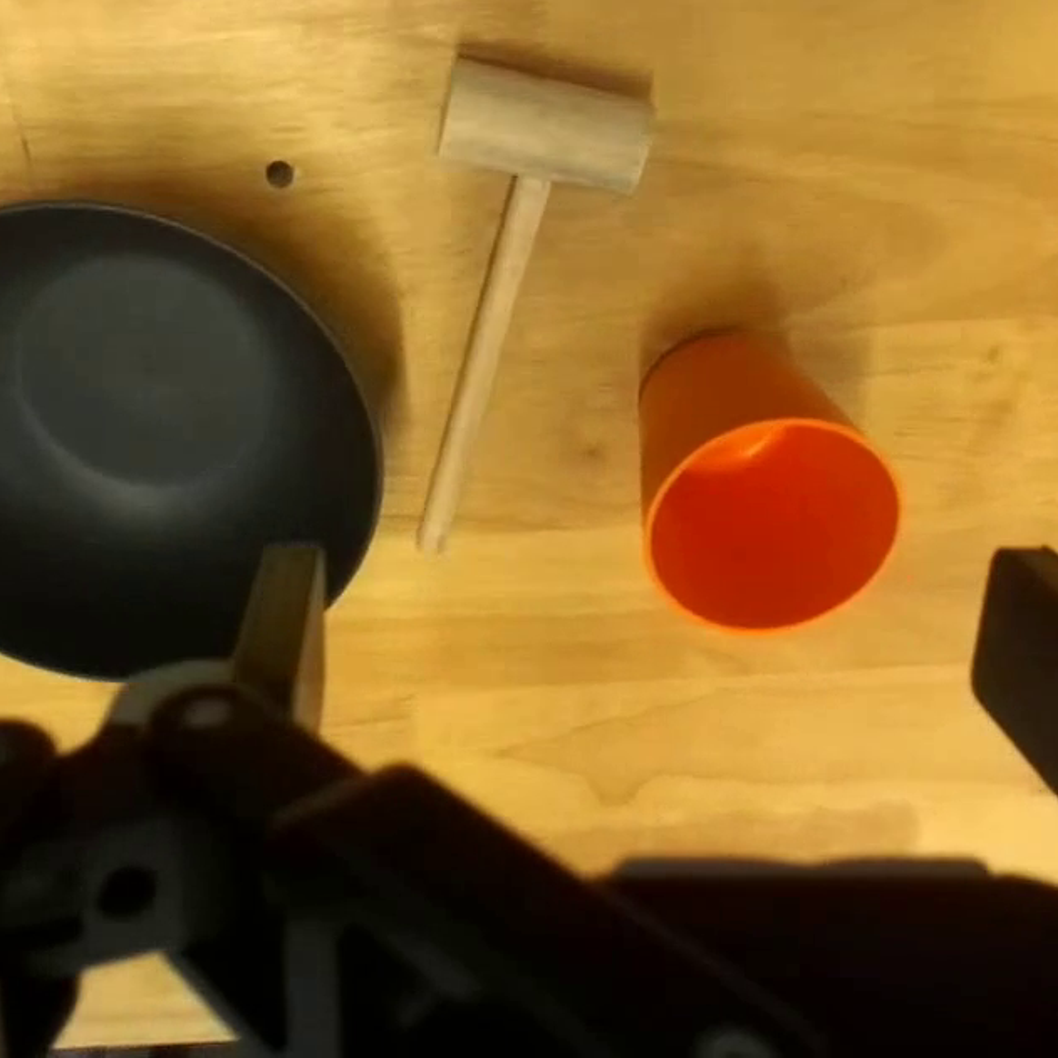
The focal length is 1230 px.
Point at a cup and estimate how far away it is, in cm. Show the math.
Location: (773, 523)
Edge pixels: (642, 381), (845, 602)
Size in pixels = sqrt((845 - 642)^2 + (602 - 381)^2) = 300 px
Real size: about 10.1 cm
Depth = focal length * real size / size in pixels = 1230 * 10.1 / 300 = 41.4 cm
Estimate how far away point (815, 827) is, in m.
0.561
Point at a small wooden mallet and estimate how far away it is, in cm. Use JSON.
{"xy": [547, 128], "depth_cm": 37.4}
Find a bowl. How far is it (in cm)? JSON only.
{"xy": [140, 369], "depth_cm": 44.0}
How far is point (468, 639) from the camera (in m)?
0.506
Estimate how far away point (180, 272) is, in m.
0.422
